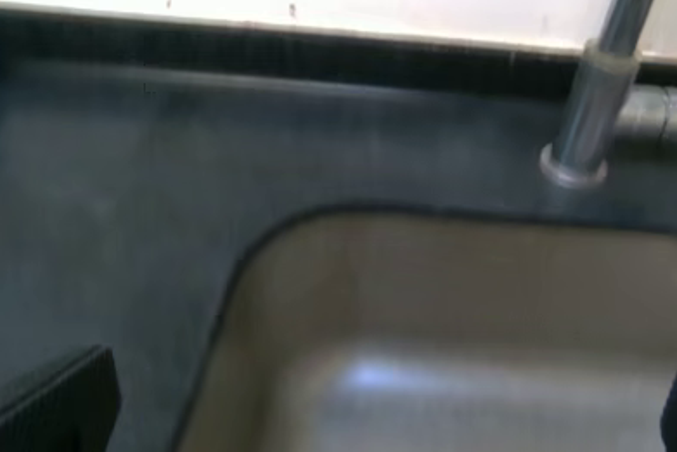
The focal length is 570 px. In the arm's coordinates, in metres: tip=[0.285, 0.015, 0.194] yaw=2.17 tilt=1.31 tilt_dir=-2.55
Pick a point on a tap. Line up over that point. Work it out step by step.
Tap: pixel (612, 63)
Where the gripper would land: below the image
Offset right in the image ~ 0.136 m
Offset up in the image ~ 0.266 m
Image right, in the arm's axes = (cos(yaw), sin(yaw)) = (cos(2.17), sin(2.17)) = (-0.564, 0.826)
Image up, in the arm's axes = (-sin(yaw), cos(yaw)) = (-0.826, -0.564)
Move = offset right * image right + offset up * image up = 0.136 * (-0.564, 0.826) + 0.266 * (-0.826, -0.564) = (-0.296, -0.038) m
New position = tip + move = (0.285, 0.015) + (-0.296, -0.038) = (-0.011, -0.023) m
Length of the move = sqrt((-0.296)**2 + (-0.038)**2) = 0.298 m
Lined up already (within 0.02 m)? 0.298 >= 0.02, so no
